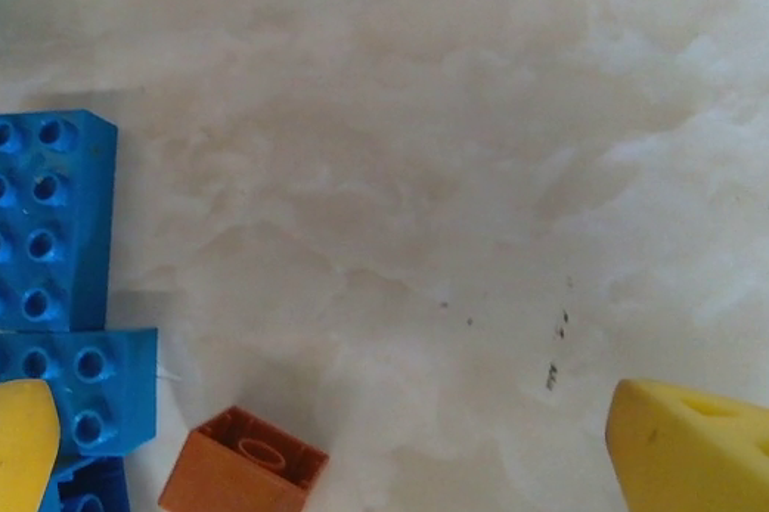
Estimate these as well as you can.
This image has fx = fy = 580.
**how far forward must the claw go to be level with the orange brick at <244, 472>
Answer in inches. Round it.**
1 in

**Report the horizontal and vertical correction that brings the gripper in line with the orange brick at <244, 472>. Answer in inches. Round it.**
left by 1 in and down by 2 in

